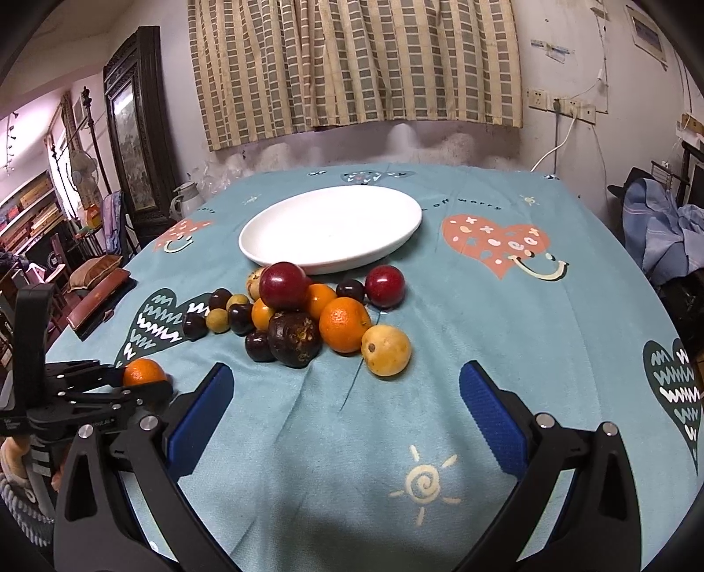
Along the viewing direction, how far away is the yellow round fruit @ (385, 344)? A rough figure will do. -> 186 mm
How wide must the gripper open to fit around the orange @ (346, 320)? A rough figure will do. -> 37 mm
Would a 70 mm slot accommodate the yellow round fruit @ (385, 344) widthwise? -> yes
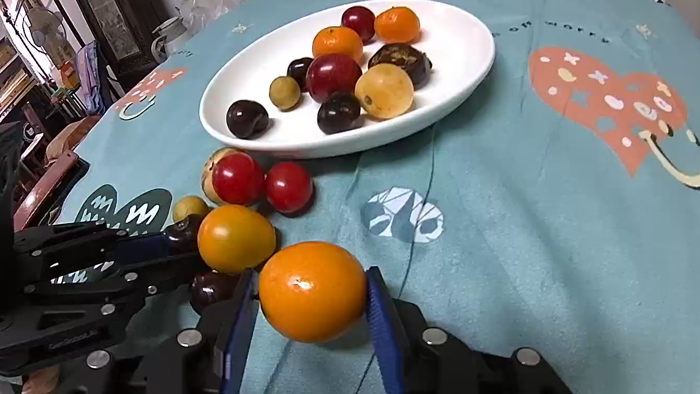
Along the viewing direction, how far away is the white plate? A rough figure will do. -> 233 mm
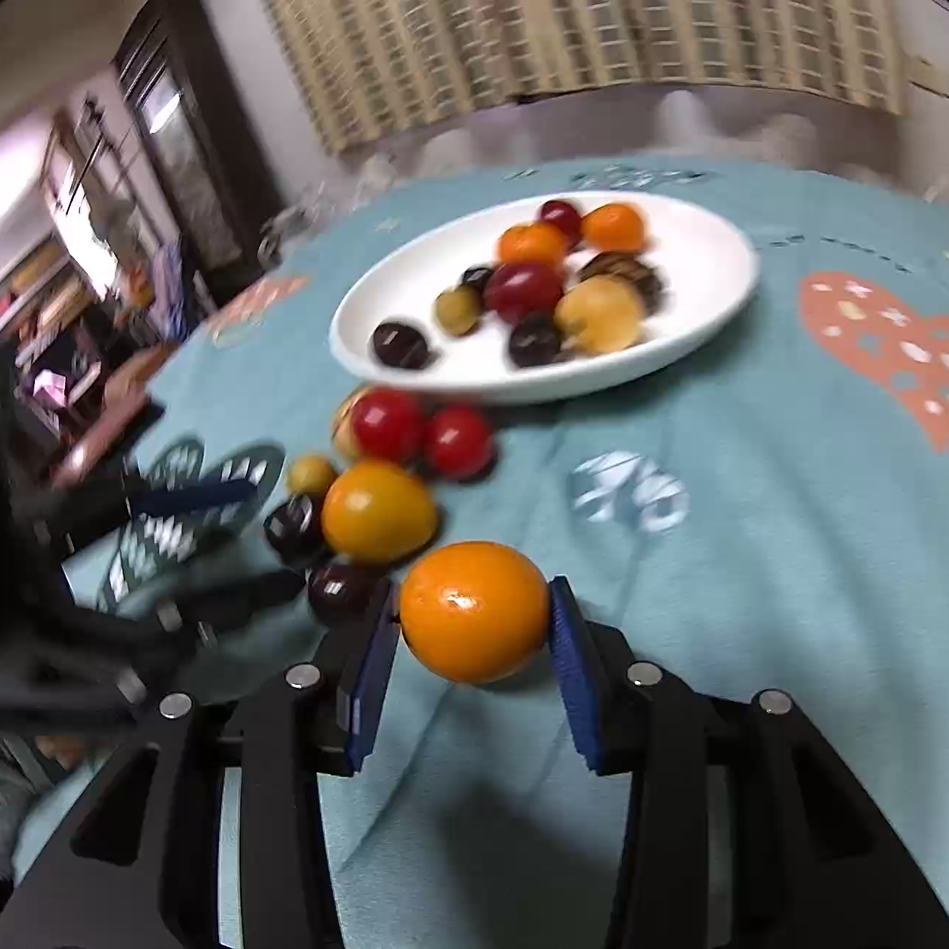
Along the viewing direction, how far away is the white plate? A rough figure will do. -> 220 mm
